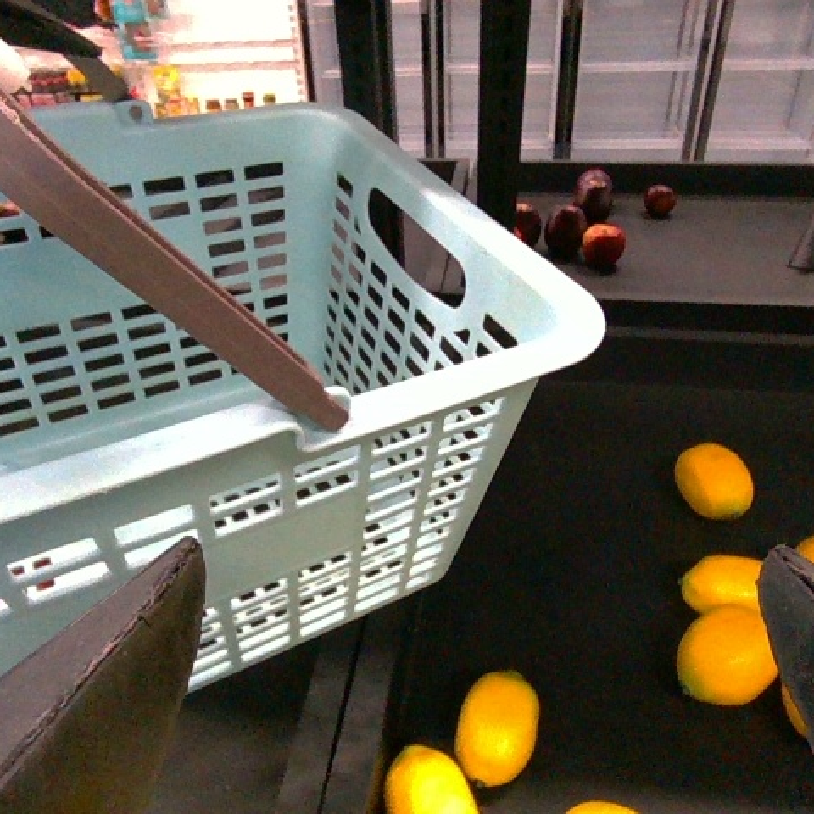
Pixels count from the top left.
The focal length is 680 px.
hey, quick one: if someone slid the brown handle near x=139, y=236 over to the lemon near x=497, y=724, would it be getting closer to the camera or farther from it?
farther
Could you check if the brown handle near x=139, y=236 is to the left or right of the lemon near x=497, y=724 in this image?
left
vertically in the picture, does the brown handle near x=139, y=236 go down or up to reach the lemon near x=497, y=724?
down
